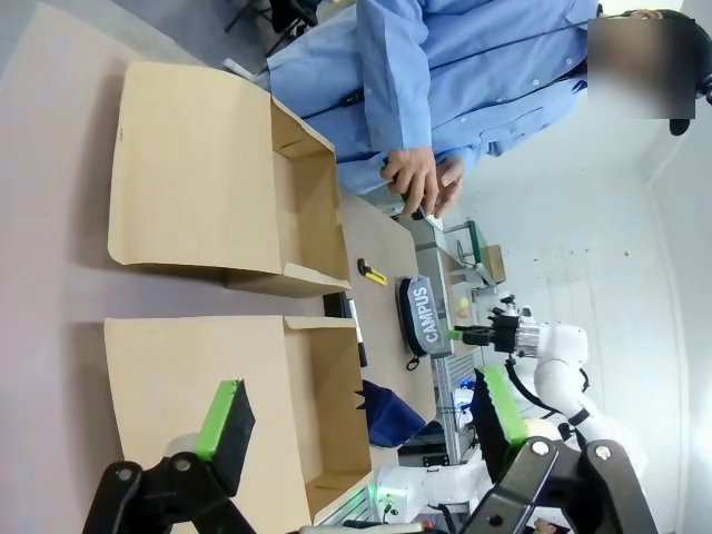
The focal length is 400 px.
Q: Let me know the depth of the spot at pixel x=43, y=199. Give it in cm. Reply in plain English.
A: The spot at pixel x=43, y=199 sits 27.0 centimeters from the camera.
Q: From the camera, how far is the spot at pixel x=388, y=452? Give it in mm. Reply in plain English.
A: The spot at pixel x=388, y=452 has a depth from the camera of 797 millimeters.
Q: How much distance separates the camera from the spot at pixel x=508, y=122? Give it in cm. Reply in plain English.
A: The distance between the lens and the spot at pixel x=508, y=122 is 75.6 centimeters.
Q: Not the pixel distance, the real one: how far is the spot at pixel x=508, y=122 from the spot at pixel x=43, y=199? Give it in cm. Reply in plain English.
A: Straight-line distance, the spot at pixel x=508, y=122 to the spot at pixel x=43, y=199: 80.0 centimeters.
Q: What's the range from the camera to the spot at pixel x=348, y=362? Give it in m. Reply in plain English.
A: Measured from the camera, the spot at pixel x=348, y=362 is 0.595 meters away.
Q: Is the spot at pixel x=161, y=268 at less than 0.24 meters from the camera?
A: no
